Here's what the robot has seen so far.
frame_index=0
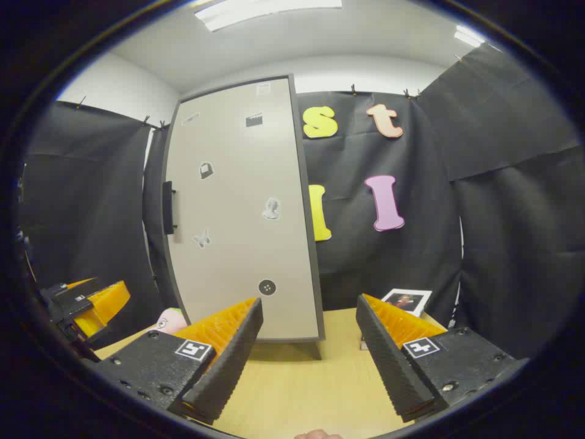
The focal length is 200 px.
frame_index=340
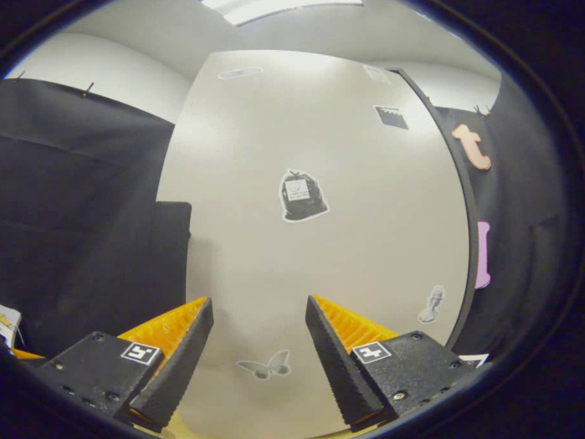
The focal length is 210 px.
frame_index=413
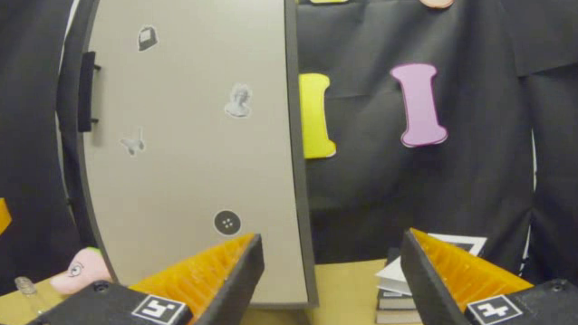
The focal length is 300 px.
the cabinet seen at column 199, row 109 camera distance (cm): 40.4
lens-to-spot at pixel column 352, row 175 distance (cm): 94.2
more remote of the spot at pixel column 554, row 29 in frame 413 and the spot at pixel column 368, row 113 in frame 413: spot at pixel column 368, row 113 in frame 413
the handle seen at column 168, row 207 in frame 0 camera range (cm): 41.8
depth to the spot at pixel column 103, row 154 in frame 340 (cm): 56.5
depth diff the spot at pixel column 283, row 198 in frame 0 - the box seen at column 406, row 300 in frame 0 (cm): -16.2
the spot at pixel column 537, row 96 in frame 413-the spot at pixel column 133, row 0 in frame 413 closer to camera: spot at pixel column 133, row 0 in frame 413
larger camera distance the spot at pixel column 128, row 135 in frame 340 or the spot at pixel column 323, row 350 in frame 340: spot at pixel column 128, row 135 in frame 340
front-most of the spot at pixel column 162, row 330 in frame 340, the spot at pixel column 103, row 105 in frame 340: spot at pixel column 162, row 330 in frame 340
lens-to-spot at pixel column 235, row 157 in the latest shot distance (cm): 40.7
